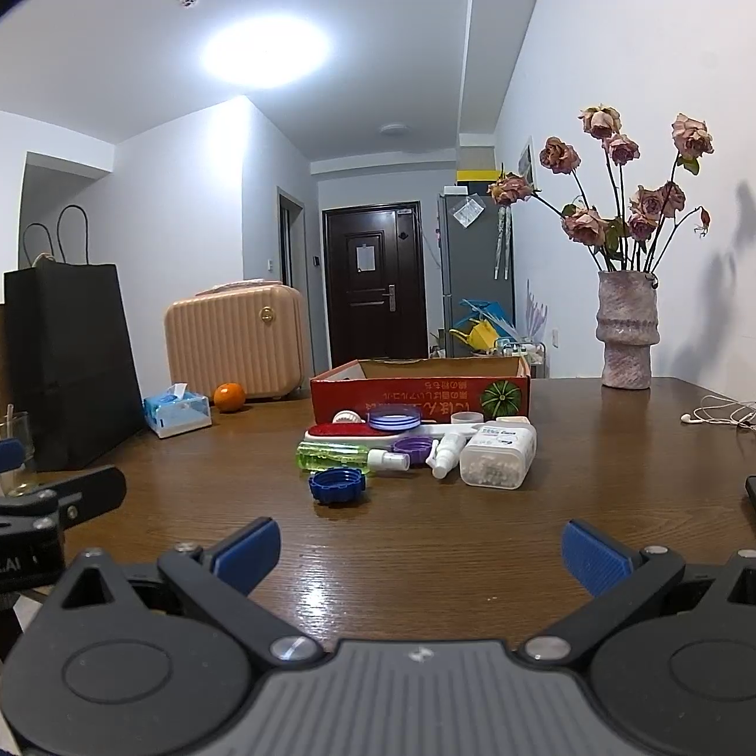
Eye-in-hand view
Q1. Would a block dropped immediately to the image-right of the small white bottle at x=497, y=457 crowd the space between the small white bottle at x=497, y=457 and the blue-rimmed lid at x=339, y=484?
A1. no

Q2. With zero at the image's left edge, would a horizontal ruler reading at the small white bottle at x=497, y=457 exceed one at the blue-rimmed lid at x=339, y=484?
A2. yes

